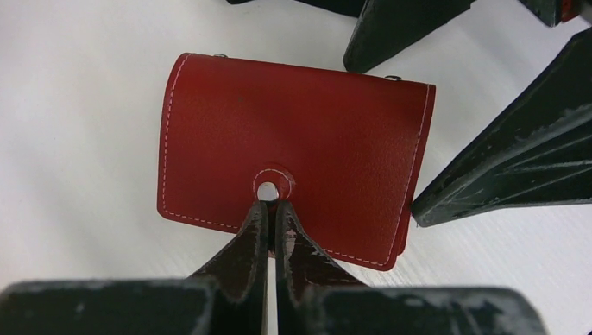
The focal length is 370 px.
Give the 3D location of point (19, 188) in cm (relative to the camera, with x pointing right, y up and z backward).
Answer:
(-14.6, -1.1, -18.9)

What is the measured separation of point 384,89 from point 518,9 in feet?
0.505

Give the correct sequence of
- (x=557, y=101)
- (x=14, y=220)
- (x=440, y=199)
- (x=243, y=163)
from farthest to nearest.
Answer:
(x=14, y=220), (x=243, y=163), (x=440, y=199), (x=557, y=101)

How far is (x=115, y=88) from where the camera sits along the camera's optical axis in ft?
0.671

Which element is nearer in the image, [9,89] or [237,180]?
[237,180]

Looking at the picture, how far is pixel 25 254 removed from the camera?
0.597 feet

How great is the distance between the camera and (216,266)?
0.276 ft

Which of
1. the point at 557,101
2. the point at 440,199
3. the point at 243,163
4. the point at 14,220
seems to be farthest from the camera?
the point at 14,220

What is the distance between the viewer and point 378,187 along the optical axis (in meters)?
0.142

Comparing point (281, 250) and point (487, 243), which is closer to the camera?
point (281, 250)

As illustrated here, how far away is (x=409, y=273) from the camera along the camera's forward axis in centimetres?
19.5

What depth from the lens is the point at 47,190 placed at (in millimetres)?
190

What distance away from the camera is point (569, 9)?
5.75 inches

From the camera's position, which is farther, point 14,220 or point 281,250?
point 14,220

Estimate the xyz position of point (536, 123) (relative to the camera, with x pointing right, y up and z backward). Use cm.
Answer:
(6.1, 1.1, -9.7)

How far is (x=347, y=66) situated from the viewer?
0.191m

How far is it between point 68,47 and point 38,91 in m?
0.031

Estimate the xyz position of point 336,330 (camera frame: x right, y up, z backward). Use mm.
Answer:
(3, -14, -31)

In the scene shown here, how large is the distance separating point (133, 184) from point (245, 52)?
3.82 inches

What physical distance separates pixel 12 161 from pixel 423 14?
0.223 meters

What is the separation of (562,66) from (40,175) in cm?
22.5

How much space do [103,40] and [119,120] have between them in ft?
0.168

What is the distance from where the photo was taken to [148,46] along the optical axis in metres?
0.211
